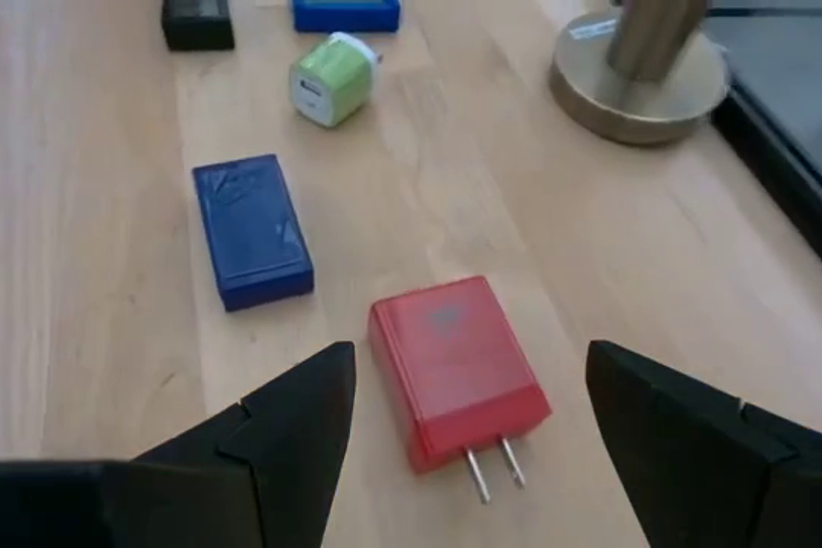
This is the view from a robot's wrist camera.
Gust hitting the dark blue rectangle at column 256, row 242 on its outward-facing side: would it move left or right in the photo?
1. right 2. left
1.
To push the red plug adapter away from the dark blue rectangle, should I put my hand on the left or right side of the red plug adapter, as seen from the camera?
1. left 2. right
1.
